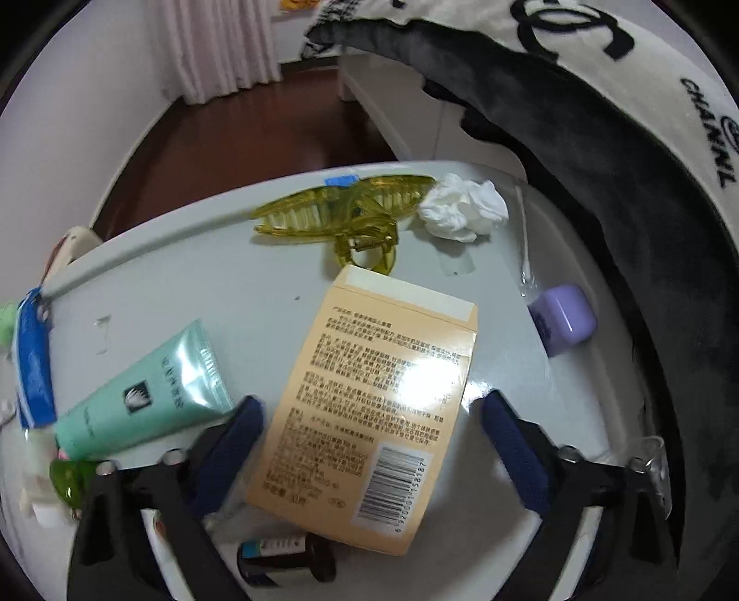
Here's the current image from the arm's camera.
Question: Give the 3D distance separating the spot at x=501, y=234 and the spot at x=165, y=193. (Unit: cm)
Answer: Around 111.0 centimeters.

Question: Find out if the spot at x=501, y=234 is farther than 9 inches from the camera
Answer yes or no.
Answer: No.

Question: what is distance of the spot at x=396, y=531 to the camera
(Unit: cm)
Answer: Around 7.6 centimeters.

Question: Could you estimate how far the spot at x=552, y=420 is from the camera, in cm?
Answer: Around 10.9 centimeters.

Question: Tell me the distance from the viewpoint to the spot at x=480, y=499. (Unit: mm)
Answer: Around 96 millimeters.

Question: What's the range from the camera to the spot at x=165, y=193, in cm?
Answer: Around 75.4 centimeters.

